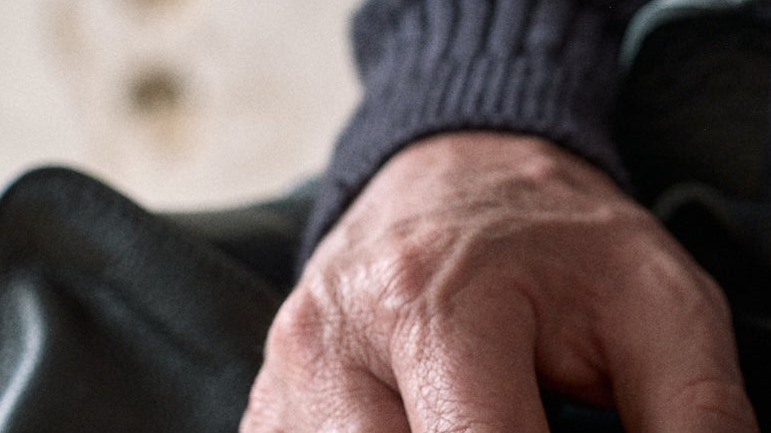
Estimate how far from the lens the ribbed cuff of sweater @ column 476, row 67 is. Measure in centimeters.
67.6
